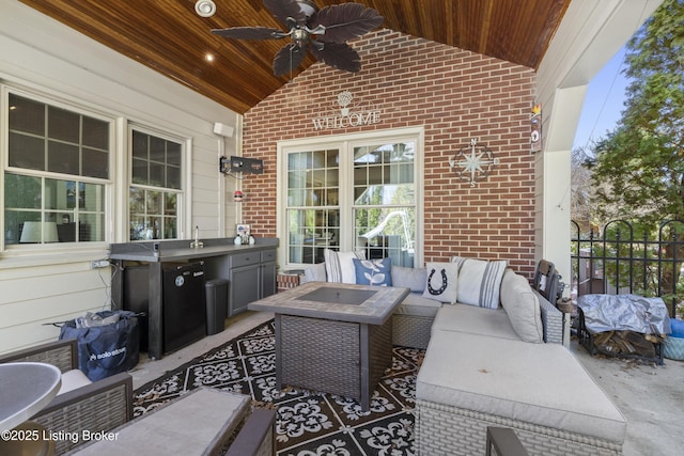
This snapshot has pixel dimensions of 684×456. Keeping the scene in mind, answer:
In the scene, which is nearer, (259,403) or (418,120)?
(259,403)

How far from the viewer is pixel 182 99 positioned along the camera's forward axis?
12.5ft

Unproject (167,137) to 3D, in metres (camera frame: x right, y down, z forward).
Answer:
(-2.16, -1.12, 3.71)

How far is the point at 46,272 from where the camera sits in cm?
258

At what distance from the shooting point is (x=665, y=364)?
8.70 ft

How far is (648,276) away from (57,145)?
613 centimetres

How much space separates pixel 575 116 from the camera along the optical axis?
2.61 metres

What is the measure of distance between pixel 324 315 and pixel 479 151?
2789 millimetres

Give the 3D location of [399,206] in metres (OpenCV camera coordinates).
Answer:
(0.77, -0.29, 4.05)

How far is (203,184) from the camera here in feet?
13.8

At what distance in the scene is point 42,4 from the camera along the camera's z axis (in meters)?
2.47

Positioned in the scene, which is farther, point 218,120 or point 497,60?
point 218,120

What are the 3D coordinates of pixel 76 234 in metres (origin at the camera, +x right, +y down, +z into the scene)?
(-2.52, 0.06, 2.84)

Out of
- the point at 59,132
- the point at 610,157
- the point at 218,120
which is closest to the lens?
the point at 59,132

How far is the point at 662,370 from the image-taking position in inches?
101

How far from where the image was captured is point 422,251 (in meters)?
3.85

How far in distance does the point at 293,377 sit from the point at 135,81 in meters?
3.45

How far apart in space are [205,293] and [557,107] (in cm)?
389

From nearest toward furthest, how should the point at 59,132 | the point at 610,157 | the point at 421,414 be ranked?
the point at 421,414 → the point at 59,132 → the point at 610,157

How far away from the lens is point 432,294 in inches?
121

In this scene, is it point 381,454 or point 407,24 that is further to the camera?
point 407,24

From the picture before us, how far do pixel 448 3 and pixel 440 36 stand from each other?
0.73 m

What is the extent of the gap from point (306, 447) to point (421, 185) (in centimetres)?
306
